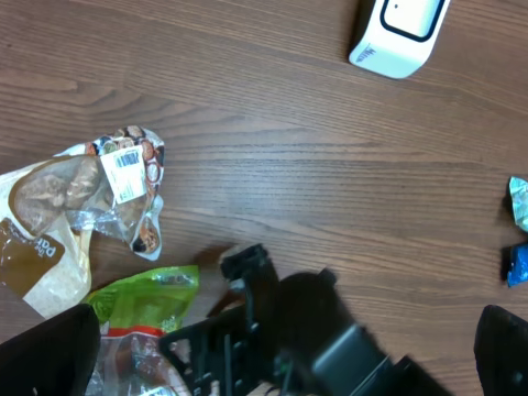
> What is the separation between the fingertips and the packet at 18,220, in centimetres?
34
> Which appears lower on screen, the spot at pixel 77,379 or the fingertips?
the spot at pixel 77,379
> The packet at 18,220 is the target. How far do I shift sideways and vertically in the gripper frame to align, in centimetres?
25 left and 9 down
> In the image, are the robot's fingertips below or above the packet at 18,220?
below
